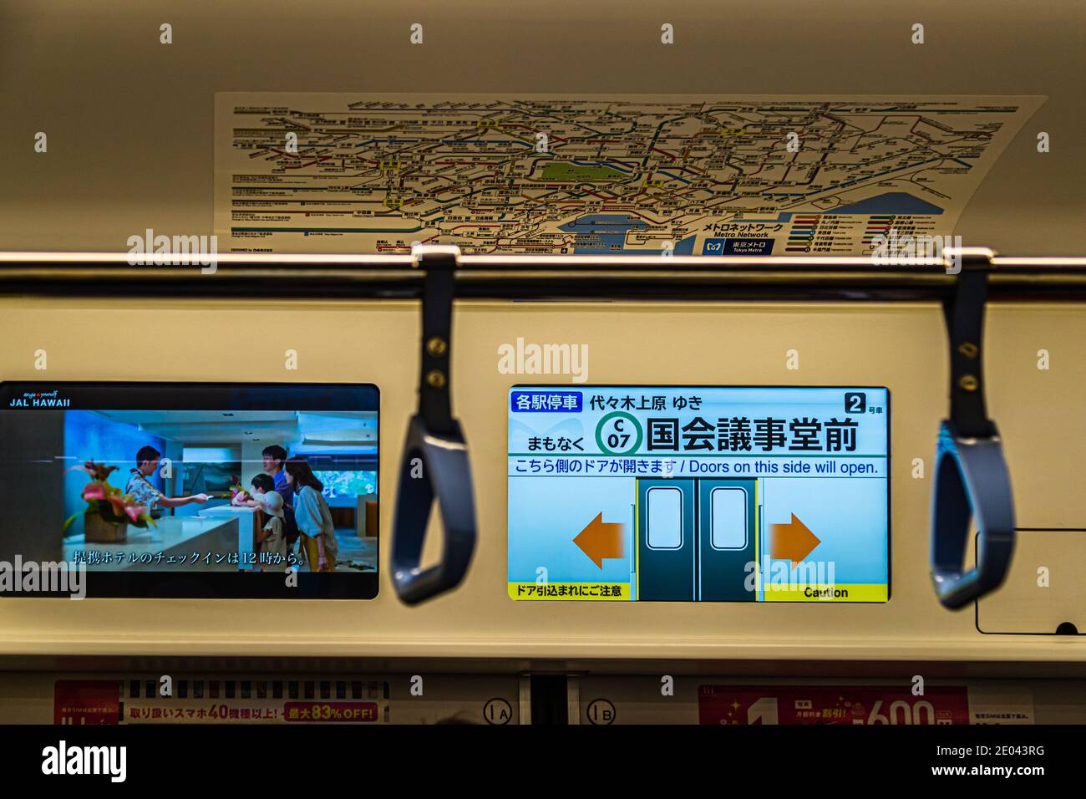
The longest measurement of the metro network map at (600,170) is around 75 centimetres.
From where the picture was taken, the lcd advertisement screen at (699,494) is about 99 centimetres away.
The estimated distance from the lcd advertisement screen at (699,494) to the metro network map at (600,170) is 34 centimetres.
